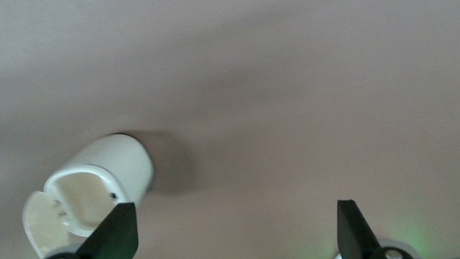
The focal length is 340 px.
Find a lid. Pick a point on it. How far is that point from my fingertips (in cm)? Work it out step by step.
Where the fingertips would meet: pixel (240, 197), depth ~ 15.5 cm
Lid: pixel (45, 227), depth ~ 52.0 cm
Ahead = object depth - fingertip depth = 52.0 - 15.5 = 36.5 cm
Right of the fingertips ~ -32.6 cm
Down from the fingertips ~ 17.4 cm
Total distance = sqrt(ahead**2 + right**2 + down**2) = sqrt(36.5**2 + (-32.6)**2 + 17.4**2) = 51.9 cm
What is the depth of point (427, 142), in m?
0.614
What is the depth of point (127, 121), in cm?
64.6
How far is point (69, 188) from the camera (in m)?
0.560
